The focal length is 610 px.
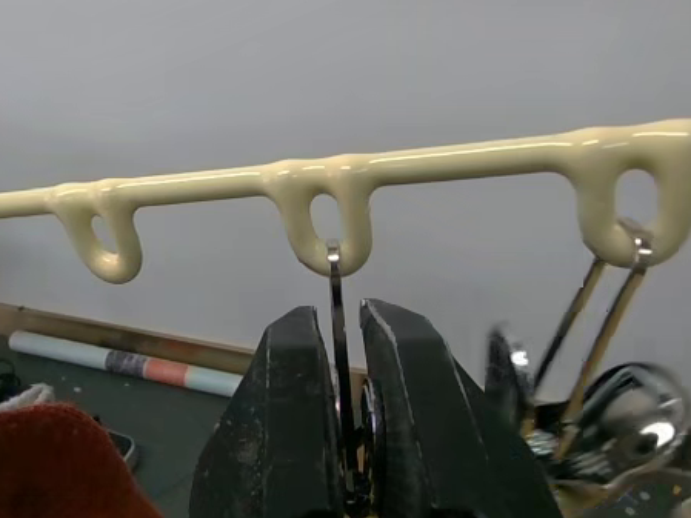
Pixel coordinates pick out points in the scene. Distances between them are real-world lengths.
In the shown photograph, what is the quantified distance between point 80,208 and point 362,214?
54mm

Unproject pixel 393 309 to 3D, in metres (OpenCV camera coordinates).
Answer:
(0.007, 0.008, 0.093)

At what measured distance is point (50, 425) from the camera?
0.411 ft

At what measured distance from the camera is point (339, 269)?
0.351ft

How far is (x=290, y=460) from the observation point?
0.063 meters

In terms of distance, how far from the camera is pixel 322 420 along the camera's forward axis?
0.068 metres

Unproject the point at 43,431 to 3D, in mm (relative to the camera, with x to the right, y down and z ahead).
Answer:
(-65, 37, 124)

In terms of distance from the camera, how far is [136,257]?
11.9cm

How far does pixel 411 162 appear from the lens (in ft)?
0.338

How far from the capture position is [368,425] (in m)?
0.080

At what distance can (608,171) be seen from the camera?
0.099 metres

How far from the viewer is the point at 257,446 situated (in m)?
0.065

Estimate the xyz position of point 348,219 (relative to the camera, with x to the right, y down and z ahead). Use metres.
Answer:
(0.000, -0.007, 0.106)

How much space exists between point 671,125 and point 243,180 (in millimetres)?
71
